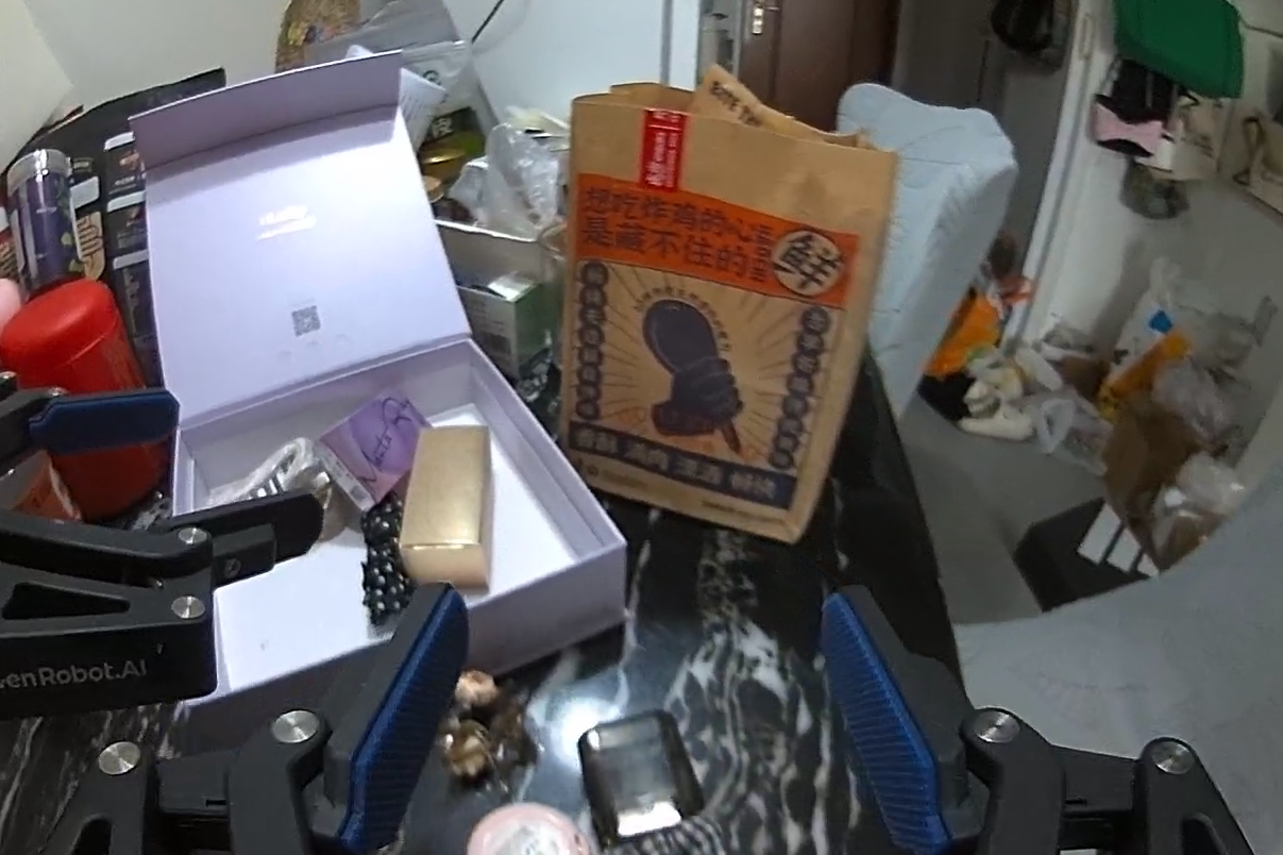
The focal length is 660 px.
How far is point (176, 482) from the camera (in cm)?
32.1
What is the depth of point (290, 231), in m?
0.413
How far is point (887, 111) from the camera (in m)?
0.762
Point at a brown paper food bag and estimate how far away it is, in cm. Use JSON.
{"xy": [726, 241], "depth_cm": 29.7}
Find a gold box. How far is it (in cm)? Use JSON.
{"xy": [449, 491], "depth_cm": 34.8}
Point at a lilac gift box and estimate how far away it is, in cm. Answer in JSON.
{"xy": [301, 280], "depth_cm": 40.9}
